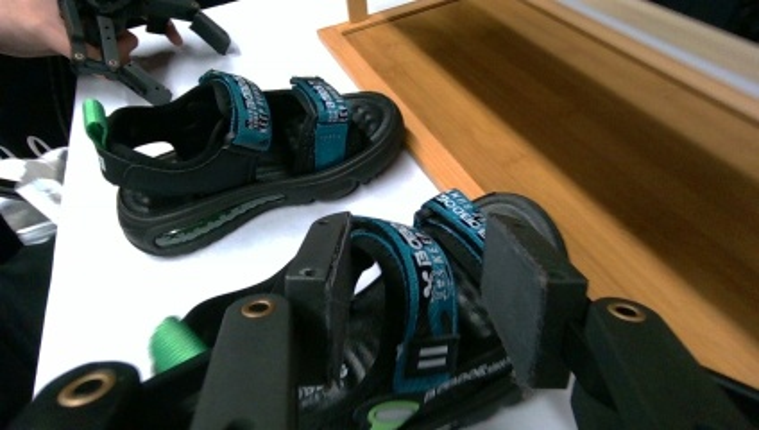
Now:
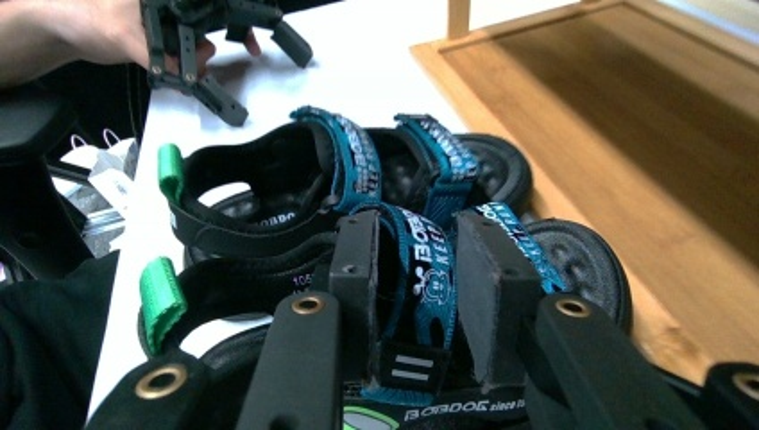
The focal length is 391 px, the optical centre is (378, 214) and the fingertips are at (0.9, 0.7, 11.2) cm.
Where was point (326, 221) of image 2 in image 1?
[230, 154]
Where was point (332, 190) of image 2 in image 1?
[230, 129]
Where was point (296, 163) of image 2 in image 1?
[209, 123]
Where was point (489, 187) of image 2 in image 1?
[369, 130]
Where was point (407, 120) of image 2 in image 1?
[298, 81]
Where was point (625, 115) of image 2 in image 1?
[488, 74]
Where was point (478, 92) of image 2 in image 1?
[373, 64]
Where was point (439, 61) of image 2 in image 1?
[342, 42]
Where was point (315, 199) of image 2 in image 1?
[218, 138]
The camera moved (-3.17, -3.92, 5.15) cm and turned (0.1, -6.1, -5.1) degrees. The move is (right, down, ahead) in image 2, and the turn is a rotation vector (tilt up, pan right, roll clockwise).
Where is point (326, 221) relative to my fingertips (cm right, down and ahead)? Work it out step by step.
Same point in image 1: (230, 154)
Lens distortion: small
With the camera's turn undone = (230, 154) rotated by (-0.1, 6.1, 5.1) degrees = (282, 146)
Shift in y = 146 - 221 = -75 px
Pixels from centre = 146 - 214 = -68 px
Depth = (focal length * move down - pixels from centre * move ahead) / shift = (391 * (-3.92) - (-68) * 5.15) / (-75) = (-1532.72 - (-350.2)) / (-75) = -1182.52 / (-75) = 15.8 cm
Right of the camera = (x - centre x) * depth / focal length = (326 - 378) * 15.8 / 391 = -2.1 cm
Down from the camera = (y - centre y) * depth / focal length = (221 - 214) * 15.8 / 391 = 0.3 cm
From the fingertips = (right, down, depth) - fingertips = (-2.1, 0.3, 15.8) - (0.9, 0.7, 11.2) = (-3.0, -0.4, 4.6) cm
Is that point where the fingertips would close? no
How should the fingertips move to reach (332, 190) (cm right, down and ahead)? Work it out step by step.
Same point in image 1: (230, 129)
Lens distortion: small
With the camera's turn undone = (230, 129) rotated by (-0.1, 6.1, 5.1) degrees = (284, 122)
Shift in y = 122 - 190 = -68 px
Pixels from centre = 122 - 214 = -92 px
Depth = (focal length * move down - pixels from centre * move ahead) / shift = (391 * (-3.92) - (-92) * 5.15) / (-68) = (-1532.72 - (-473.8)) / (-68) = -1058.92 / (-68) = 15.6 cm
Right of the camera = (x - centre x) * depth / focal length = (332 - 378) * 15.6 / 391 = -1.8 cm
Down from the camera = (y - centre y) * depth / focal length = (190 - 214) * 15.6 / 391 = -1.0 cm
From the fingertips = (right, down, depth) - fingertips = (-1.8, -1.0, 15.6) - (0.9, 0.7, 11.2) = (-2.7, -1.7, 4.4) cm
Is that point where the fingertips would close? no
